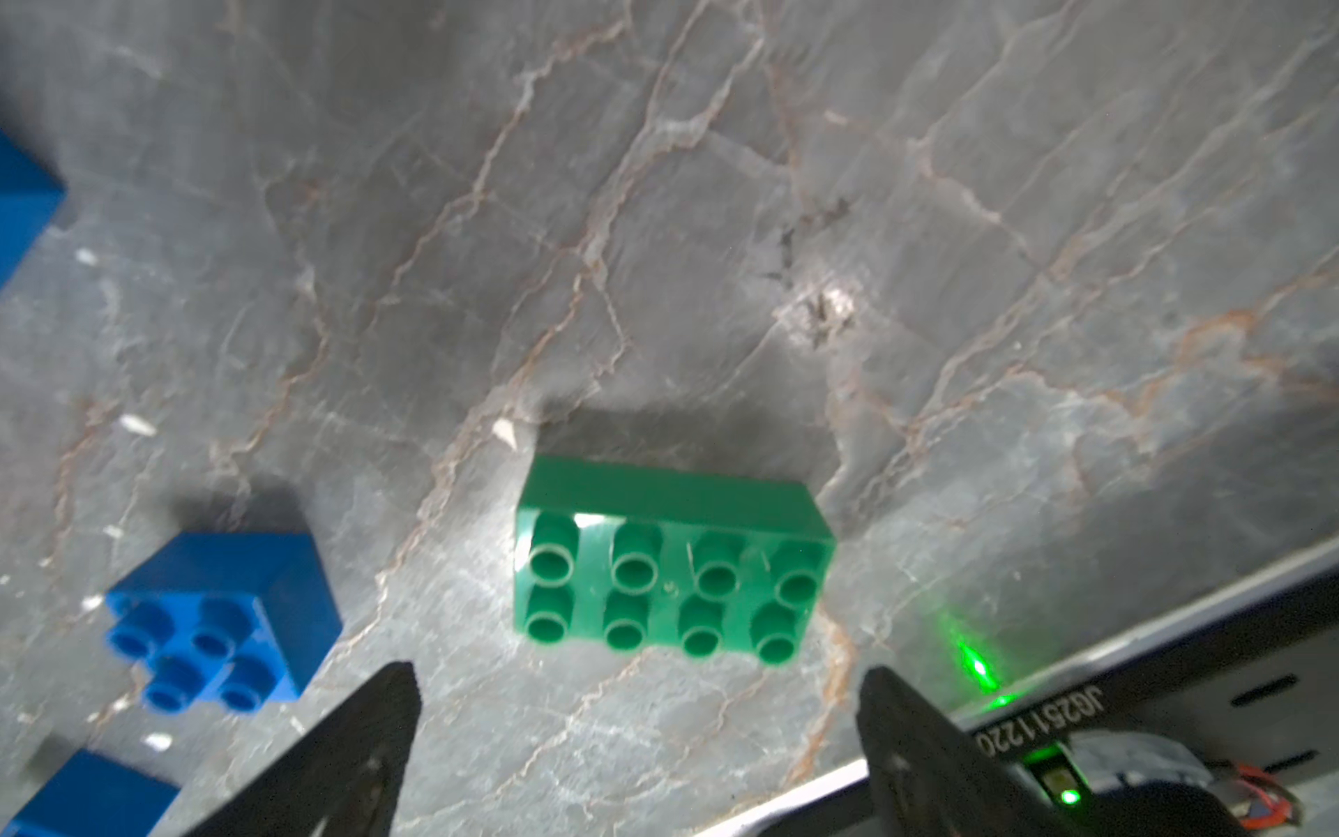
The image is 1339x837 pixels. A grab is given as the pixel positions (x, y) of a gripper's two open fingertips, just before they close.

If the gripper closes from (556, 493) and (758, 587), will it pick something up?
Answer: No

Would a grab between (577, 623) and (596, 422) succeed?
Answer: Yes

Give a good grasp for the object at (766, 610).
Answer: [[487, 528], [838, 545]]

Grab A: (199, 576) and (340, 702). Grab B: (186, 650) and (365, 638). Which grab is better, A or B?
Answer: B

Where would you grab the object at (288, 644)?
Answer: [[170, 473], [365, 689]]

